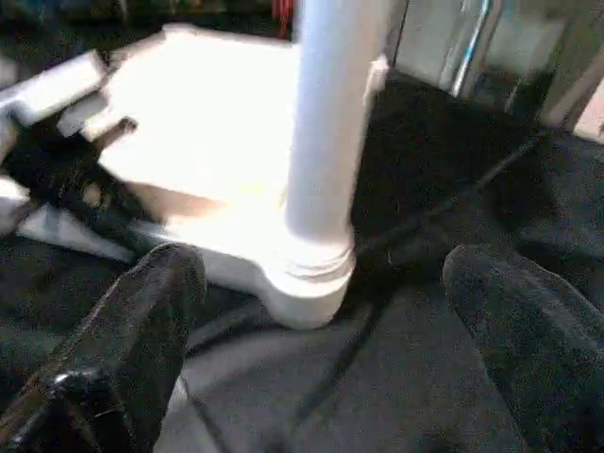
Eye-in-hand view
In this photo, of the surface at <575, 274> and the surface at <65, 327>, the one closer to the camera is the surface at <65, 327>.
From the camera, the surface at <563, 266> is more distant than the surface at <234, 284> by 5.0 centimetres.
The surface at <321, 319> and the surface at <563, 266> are 22.5 centimetres apart.
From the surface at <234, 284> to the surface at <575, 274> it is 28.0 centimetres.
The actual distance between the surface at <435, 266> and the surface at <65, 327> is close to 26.8 centimetres.
